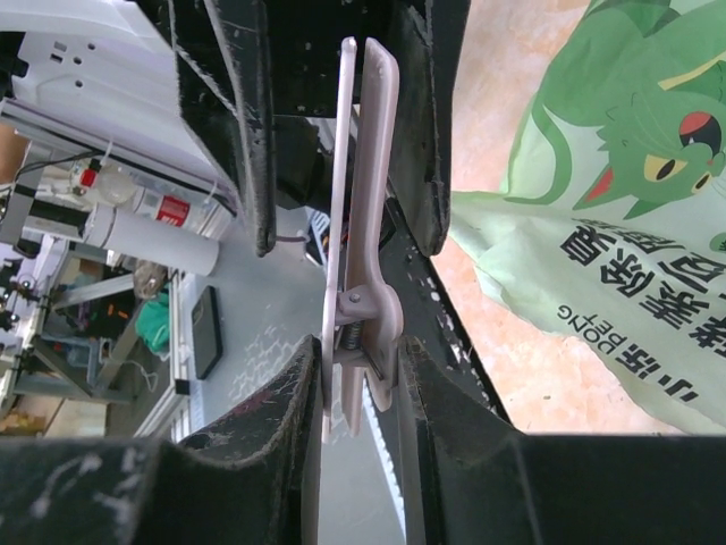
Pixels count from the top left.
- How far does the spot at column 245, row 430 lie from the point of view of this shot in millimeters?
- Approximately 79 mm
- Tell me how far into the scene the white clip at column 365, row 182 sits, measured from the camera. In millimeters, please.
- Approximately 134 mm
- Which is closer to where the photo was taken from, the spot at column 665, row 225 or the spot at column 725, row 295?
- The spot at column 725, row 295
